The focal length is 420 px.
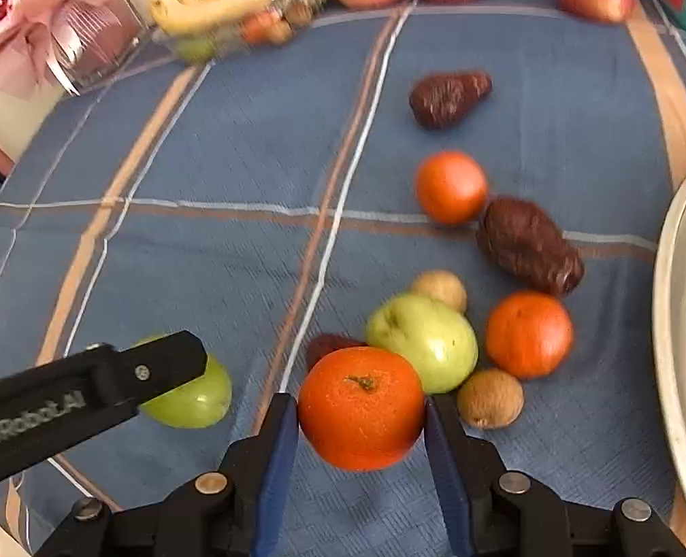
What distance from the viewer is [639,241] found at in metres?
0.17

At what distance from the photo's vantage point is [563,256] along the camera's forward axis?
0.15 meters

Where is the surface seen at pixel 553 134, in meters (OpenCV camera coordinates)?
(0.122, -0.085, 0.212)

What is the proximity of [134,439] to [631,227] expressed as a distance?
302mm

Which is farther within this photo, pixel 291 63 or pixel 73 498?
pixel 291 63

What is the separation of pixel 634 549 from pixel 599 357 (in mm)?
126

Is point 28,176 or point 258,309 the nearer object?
point 258,309

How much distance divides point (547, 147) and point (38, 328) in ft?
1.36

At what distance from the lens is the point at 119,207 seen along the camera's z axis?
0.32 m

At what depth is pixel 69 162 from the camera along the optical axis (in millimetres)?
422

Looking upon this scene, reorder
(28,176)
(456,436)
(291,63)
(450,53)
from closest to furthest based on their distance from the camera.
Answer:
1. (456,436)
2. (450,53)
3. (291,63)
4. (28,176)

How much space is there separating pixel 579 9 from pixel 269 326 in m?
0.33

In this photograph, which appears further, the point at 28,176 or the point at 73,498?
the point at 28,176

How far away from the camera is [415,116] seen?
0.790 feet

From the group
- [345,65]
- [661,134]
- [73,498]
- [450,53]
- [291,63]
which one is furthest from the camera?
[291,63]

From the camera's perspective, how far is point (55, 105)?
1.914ft

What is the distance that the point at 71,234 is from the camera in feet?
1.11

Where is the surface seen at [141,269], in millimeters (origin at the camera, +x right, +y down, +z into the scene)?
(-145, -8, 277)

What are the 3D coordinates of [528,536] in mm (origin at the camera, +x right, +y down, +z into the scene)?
(31, 44, 56)

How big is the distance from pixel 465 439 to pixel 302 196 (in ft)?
0.64

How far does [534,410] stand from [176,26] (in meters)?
0.45

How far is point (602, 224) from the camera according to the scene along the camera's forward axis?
0.18m

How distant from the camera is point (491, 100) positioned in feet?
0.78
